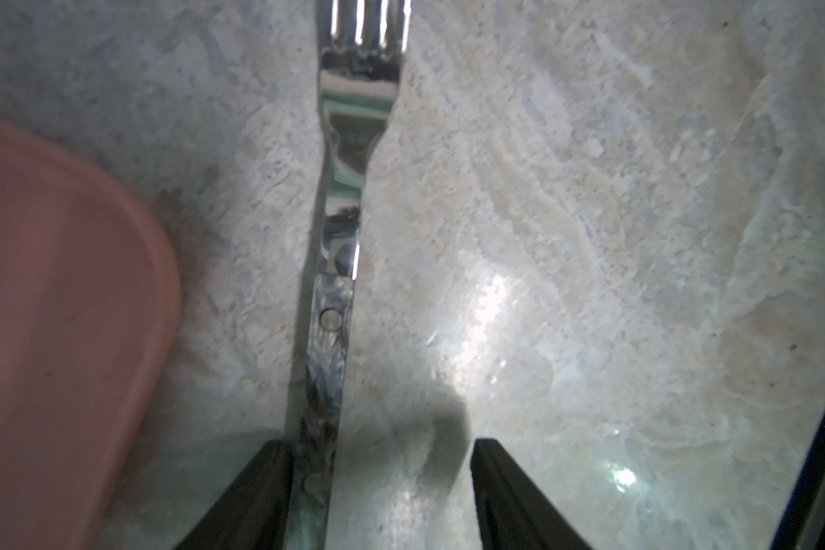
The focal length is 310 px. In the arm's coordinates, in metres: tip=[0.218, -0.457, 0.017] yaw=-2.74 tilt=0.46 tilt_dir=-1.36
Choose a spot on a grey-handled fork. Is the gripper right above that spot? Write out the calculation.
Grey-handled fork: pixel (364, 27)
Spot straight below the gripper: (381, 443)
Gap right in the picture ≈ -0.006 m
Gap up in the picture ≈ 0.119 m
Picture right, in the arm's axes = (cos(yaw), sin(yaw)) = (cos(-2.74), sin(-2.74)) = (-0.920, -0.391)
Picture up, in the arm's axes = (-sin(yaw), cos(yaw)) = (0.391, -0.920)
Move = gap right × picture right + gap up × picture up = -0.006 × (-0.920, -0.391) + 0.119 × (0.391, -0.920) = (0.052, -0.107) m
Goal = tip + move = (0.218, -0.457) + (0.052, -0.107) = (0.270, -0.564) m
Length of the move = √(0.052² + (-0.107)²) = 0.119 m
Lined up (within 0.02 m)? 0.119 ≥ 0.02, so no
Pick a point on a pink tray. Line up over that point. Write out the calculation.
Pink tray: pixel (64, 277)
Spot straight below the gripper: (381, 443)
Gap right in the picture ≈ -0.090 m
Gap up in the picture ≈ 0.050 m
Picture right, in the arm's axes = (cos(yaw), sin(yaw)) = (cos(-2.74), sin(-2.74)) = (-0.920, -0.391)
Picture up, in the arm's axes = (-sin(yaw), cos(yaw)) = (0.391, -0.920)
Move = gap right × picture right + gap up × picture up = -0.090 × (-0.920, -0.391) + 0.050 × (0.391, -0.920) = (0.102, -0.011) m
Goal = tip + move = (0.218, -0.457) + (0.102, -0.011) = (0.320, -0.468) m
Length of the move = √(0.102² + (-0.011)²) = 0.103 m
Lined up to begin with (within 0.02 m)? 0.103 ≥ 0.02, so no
